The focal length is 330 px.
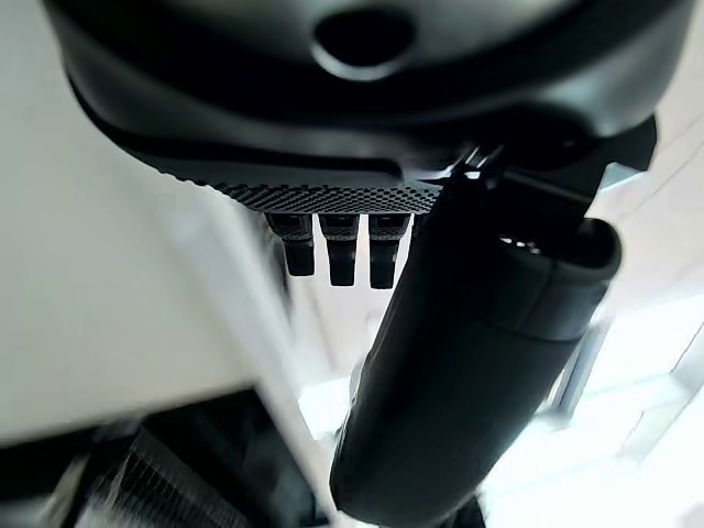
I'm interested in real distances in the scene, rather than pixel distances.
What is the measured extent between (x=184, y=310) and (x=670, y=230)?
1277 millimetres

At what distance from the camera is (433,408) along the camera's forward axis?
7.0cm

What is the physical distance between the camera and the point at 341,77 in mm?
51

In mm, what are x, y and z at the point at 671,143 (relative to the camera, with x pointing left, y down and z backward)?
(-762, -338, -825)

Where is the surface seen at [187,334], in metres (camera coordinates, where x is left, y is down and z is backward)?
(0.199, 0.063, -0.370)

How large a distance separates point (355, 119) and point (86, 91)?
0.156 feet

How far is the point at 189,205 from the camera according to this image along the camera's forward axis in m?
0.288

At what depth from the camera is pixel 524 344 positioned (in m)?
0.062

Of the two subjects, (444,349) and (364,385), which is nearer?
(444,349)

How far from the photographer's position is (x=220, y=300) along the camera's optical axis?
0.351 metres

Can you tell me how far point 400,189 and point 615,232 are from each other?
0.042 metres

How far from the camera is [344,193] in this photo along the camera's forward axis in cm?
7.9

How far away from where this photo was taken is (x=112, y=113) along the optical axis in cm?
6.0

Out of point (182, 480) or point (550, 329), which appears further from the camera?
point (182, 480)

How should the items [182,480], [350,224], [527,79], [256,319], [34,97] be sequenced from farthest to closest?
[182,480]
[256,319]
[34,97]
[350,224]
[527,79]

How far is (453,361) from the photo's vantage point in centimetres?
6.7

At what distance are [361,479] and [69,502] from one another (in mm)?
496

